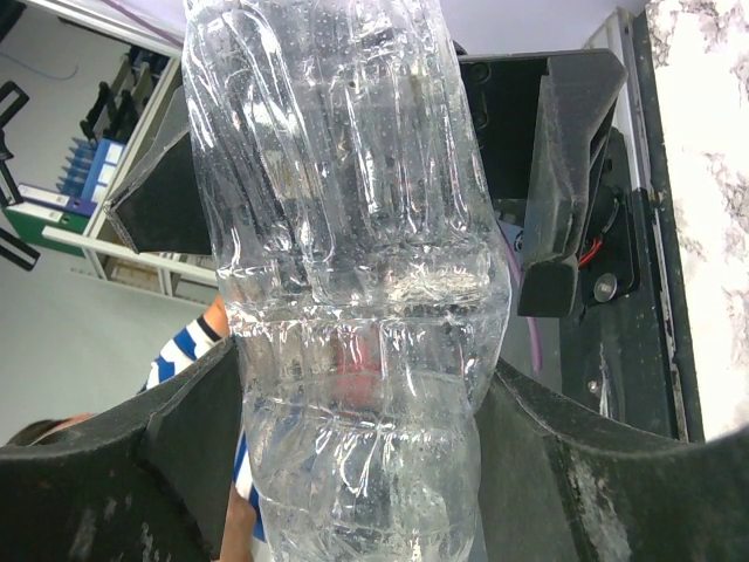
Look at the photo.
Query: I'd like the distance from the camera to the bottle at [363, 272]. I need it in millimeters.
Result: 114
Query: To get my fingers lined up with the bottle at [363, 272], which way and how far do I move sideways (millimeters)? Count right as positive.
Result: 2
